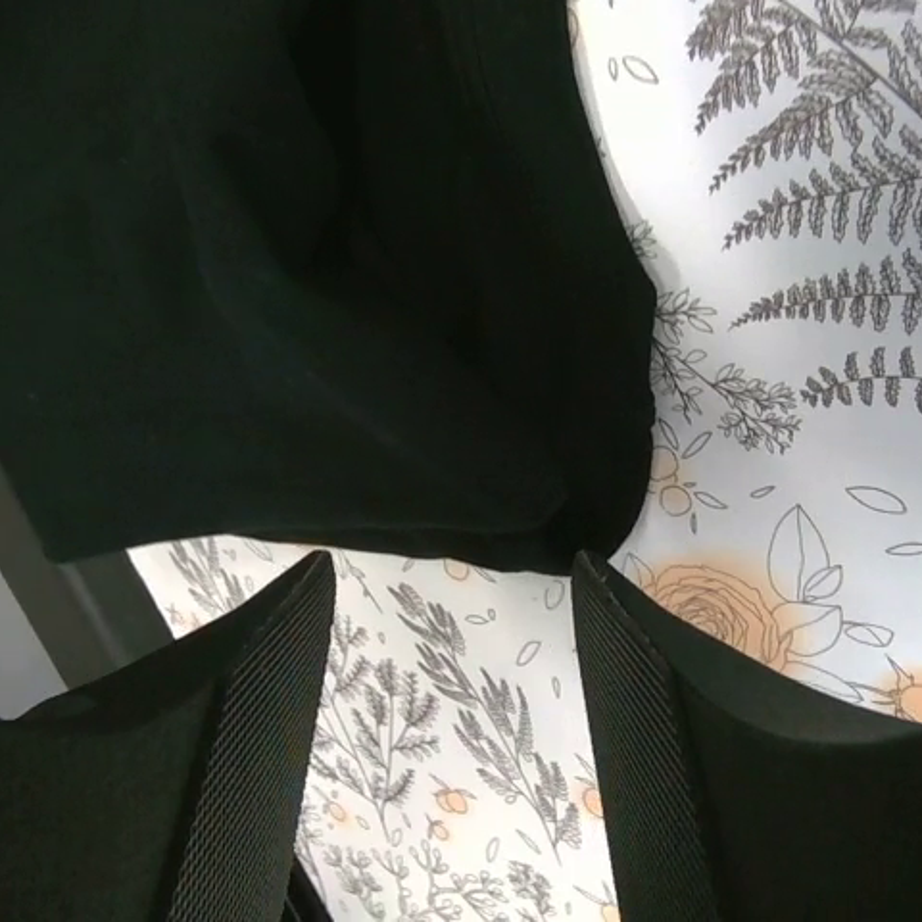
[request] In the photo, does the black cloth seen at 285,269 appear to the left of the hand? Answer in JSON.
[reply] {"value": true}
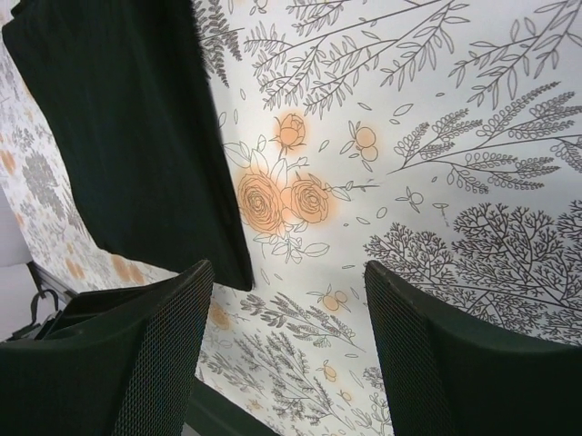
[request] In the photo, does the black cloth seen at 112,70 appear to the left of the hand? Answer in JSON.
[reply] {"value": true}
